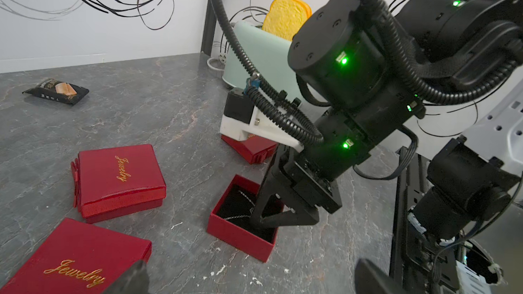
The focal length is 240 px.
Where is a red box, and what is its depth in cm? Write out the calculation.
Position in the image: (120, 185)
Endpoints: (114, 147), (122, 215)
Span in the image = sqrt((122 - 114)^2 + (215 - 147)^2) = 68 px
True span: about 8.3 cm
Depth = focal length * true span / span in the image = 240 * 8.3 / 68 = 29.3 cm
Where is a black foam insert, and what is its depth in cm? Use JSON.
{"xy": [240, 199], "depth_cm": 32.1}
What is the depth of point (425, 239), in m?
0.37
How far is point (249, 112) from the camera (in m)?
0.24
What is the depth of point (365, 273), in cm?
8.6
